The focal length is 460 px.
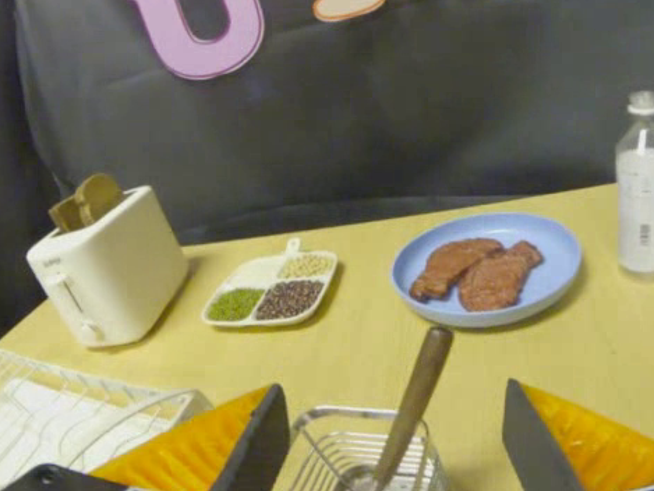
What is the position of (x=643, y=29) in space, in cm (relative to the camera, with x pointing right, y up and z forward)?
(46.1, 37.0, 48.7)

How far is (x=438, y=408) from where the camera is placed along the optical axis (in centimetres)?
32.6

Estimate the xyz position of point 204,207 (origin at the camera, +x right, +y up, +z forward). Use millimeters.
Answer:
(-250, 85, 899)

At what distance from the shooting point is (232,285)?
1.991ft

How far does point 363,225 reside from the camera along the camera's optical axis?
697 millimetres

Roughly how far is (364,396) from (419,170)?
47.7 cm

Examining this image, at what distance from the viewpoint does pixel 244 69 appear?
28.65 inches

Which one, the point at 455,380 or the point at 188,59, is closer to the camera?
the point at 455,380

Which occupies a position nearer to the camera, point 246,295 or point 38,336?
point 246,295

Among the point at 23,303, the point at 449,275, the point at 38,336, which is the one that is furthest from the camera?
the point at 23,303

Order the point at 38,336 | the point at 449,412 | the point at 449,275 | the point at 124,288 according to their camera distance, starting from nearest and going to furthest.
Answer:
the point at 449,412 → the point at 449,275 → the point at 124,288 → the point at 38,336

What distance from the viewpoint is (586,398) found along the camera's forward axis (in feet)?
0.897

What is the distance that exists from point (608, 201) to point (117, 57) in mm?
923

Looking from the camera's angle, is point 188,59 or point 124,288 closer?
point 124,288

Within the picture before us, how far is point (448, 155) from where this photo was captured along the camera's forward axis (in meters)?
0.699

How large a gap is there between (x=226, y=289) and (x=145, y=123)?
1.560 feet

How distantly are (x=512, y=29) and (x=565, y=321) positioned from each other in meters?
0.497

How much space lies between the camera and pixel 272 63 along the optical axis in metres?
0.709

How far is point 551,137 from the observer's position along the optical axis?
62.6cm

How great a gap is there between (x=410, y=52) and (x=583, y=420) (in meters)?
0.665

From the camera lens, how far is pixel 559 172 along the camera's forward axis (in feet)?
2.128

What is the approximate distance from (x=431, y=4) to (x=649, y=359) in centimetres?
61.2

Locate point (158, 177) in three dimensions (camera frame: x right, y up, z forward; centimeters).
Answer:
(-35.5, 15.3, 89.7)
